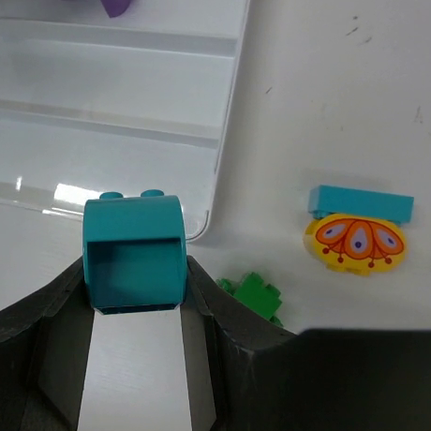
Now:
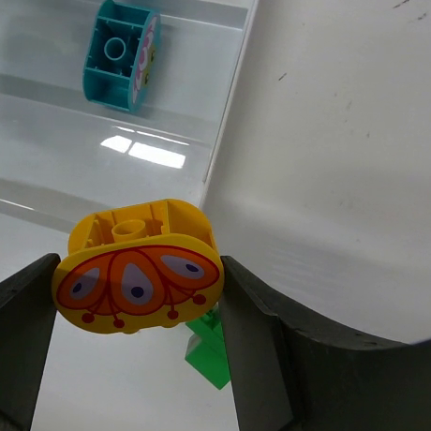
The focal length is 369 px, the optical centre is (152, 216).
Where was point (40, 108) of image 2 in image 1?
[75, 128]
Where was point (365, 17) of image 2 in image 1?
[326, 41]
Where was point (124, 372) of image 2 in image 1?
[154, 354]
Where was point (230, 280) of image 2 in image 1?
on the gripper
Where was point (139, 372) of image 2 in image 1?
[168, 352]
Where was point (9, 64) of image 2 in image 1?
[49, 96]
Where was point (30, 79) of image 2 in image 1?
[66, 107]
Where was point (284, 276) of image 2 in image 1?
[288, 250]
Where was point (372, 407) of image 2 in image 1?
on the gripper
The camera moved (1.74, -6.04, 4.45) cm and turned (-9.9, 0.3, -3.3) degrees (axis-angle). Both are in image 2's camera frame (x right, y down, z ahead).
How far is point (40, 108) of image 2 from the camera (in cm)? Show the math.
In image 1: (75, 128)
Lens distortion: small
With the camera's turn undone = (75, 128) rotated by (9.9, -0.3, 3.3) degrees = (76, 52)
Shift in y = 52 - 108 = -56 px
Pixels from centre = 52 - 216 = -164 px
Depth = (focal length * move down - pixels from centre * move ahead) / shift = (369 * (-6.04) - (-164) * 4.45) / (-56) = (-2228.76 - (-729.8)) / (-56) = -1498.96 / (-56) = 26.8 cm
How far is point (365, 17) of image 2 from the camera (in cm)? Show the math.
In image 1: (326, 41)
Lens distortion: small
With the camera's turn undone = (326, 41) rotated by (9.9, -0.3, 3.3) degrees = (354, -32)
Shift in y = -32 - 17 = -49 px
Pixels from centre = -32 - 216 = -248 px
Depth = (focal length * move down - pixels from centre * move ahead) / shift = (369 * (-6.04) - (-248) * 4.45) / (-49) = (-2228.76 - (-1103.6)) / (-49) = -1125.16 / (-49) = 23.0 cm
